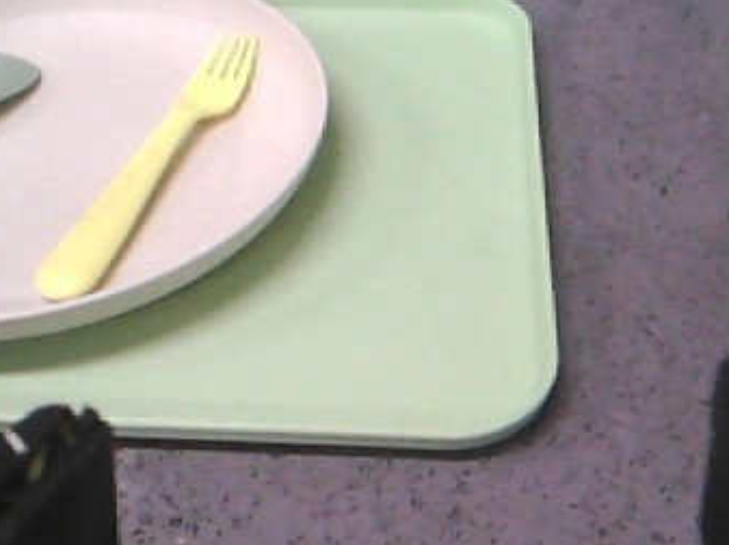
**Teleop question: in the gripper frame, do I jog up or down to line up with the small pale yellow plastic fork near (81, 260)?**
down

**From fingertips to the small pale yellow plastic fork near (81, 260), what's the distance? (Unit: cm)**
28.5 cm

